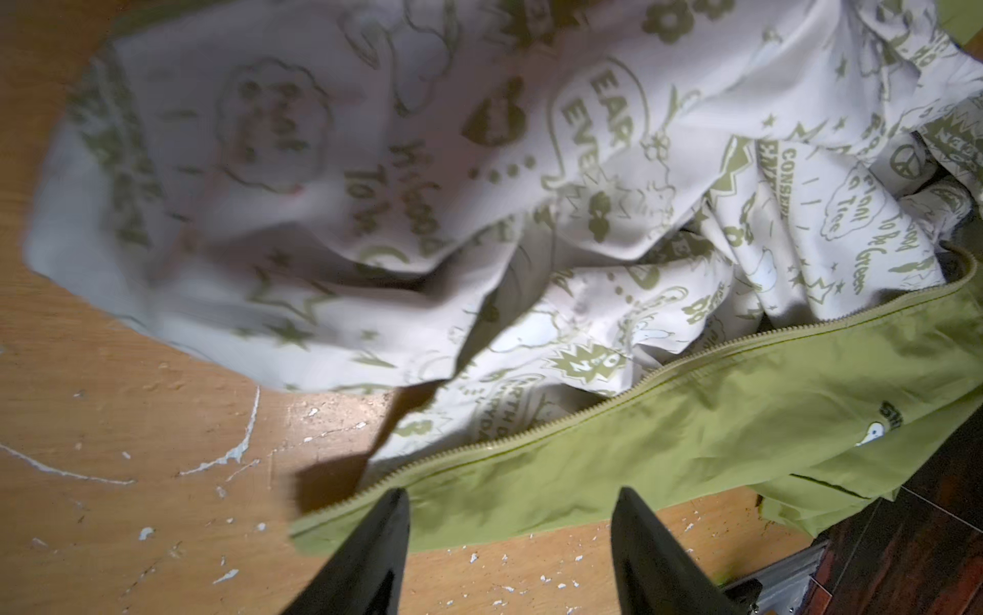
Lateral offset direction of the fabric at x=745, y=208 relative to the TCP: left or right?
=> Should be right.
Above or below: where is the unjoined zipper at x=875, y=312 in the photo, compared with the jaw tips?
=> In the photo, the unjoined zipper at x=875, y=312 is above the jaw tips.
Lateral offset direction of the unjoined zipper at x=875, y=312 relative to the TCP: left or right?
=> Should be right.
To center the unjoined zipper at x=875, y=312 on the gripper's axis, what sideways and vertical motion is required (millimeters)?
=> It's 281 mm right and 28 mm down in the gripper's frame.
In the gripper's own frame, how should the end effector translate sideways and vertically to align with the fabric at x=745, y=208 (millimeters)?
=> To center the fabric at x=745, y=208 on the tool axis, the gripper moves 132 mm right and 51 mm up.
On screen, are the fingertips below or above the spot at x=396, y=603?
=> The fingertips appear above the spot at x=396, y=603 in the photo.
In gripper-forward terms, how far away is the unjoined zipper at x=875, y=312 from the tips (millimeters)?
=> Around 169 mm forward.
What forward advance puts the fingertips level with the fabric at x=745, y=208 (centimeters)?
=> Still 13.0 cm.
